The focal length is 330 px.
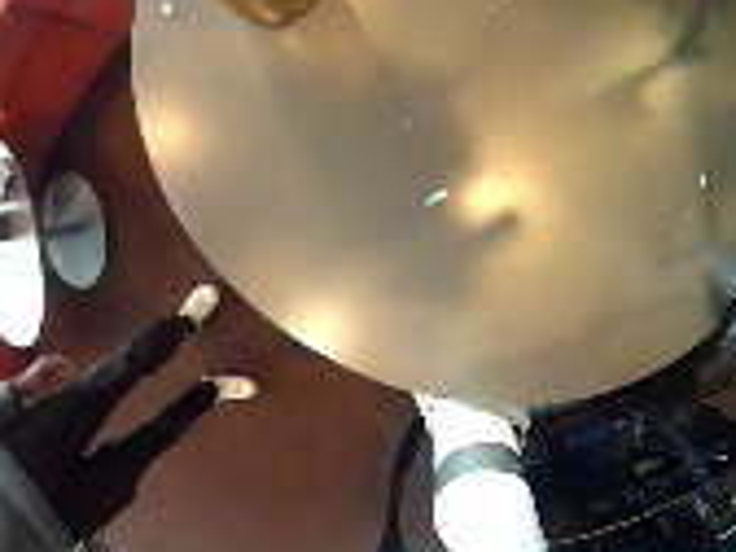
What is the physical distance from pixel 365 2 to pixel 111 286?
5.715 feet

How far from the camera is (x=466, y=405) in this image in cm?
35.1

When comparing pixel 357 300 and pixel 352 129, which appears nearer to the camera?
pixel 352 129

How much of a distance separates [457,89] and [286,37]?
17.6 cm

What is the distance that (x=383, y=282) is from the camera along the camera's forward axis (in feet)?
1.06

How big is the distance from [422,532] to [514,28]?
5.485ft

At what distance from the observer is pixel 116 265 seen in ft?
4.41

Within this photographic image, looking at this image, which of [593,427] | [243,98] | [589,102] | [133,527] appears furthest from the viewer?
[133,527]

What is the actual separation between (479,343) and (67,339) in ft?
7.70

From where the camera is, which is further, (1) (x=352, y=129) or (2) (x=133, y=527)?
(2) (x=133, y=527)

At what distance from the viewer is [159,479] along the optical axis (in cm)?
168.0

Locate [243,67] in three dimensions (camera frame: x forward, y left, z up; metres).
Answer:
(0.285, 0.127, 0.215)

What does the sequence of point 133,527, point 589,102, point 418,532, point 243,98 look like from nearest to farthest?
point 589,102
point 243,98
point 418,532
point 133,527

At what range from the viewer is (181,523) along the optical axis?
1786 mm

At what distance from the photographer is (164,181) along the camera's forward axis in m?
0.33

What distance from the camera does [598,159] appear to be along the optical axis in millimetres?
262

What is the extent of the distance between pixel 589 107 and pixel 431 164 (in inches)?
6.49

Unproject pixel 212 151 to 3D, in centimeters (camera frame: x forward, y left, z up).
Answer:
(31.2, 16.5, 13.3)

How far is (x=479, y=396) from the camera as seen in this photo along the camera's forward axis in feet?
1.12

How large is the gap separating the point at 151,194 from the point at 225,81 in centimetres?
123.7

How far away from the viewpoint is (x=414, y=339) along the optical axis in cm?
33.4

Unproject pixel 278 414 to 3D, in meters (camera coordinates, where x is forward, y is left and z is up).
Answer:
(1.355, 0.390, -0.614)

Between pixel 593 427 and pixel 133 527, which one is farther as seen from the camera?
pixel 133 527
